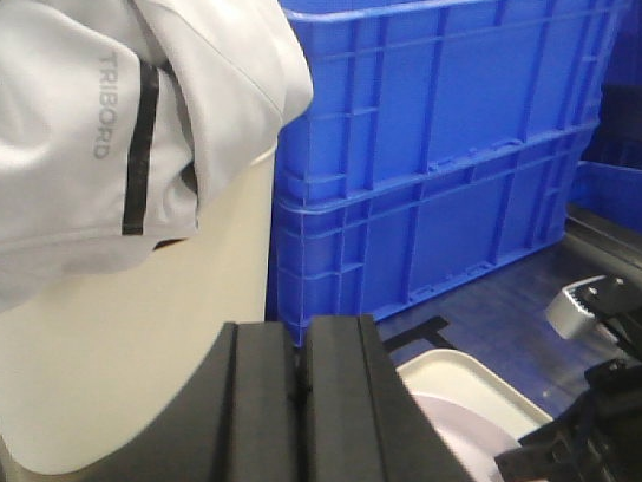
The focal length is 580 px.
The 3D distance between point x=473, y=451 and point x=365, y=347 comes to 36 cm.
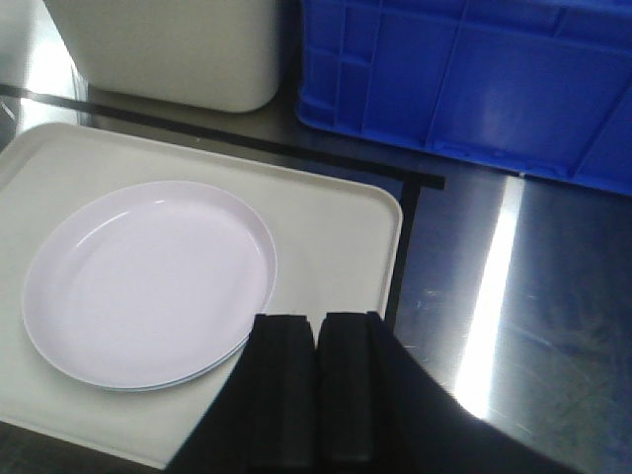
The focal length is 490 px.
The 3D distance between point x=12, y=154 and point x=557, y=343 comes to 50 cm.
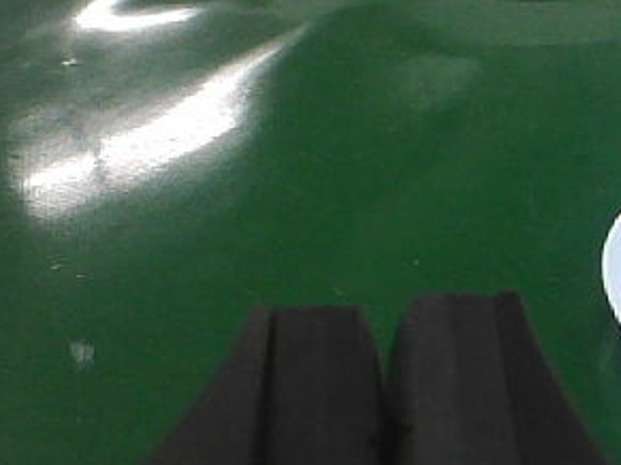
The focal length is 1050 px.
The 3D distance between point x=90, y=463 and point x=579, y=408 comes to 15 cm.
